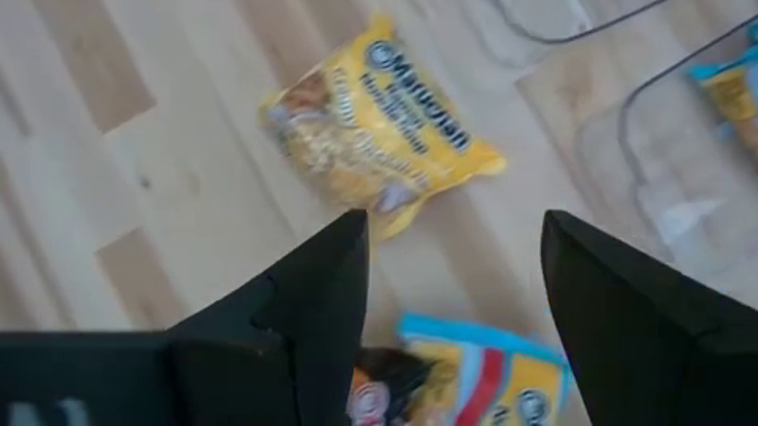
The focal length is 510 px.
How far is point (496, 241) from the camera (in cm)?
37.6
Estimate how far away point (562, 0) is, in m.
0.394
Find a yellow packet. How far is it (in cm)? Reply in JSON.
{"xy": [375, 137], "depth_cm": 34.8}
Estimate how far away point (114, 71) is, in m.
0.382
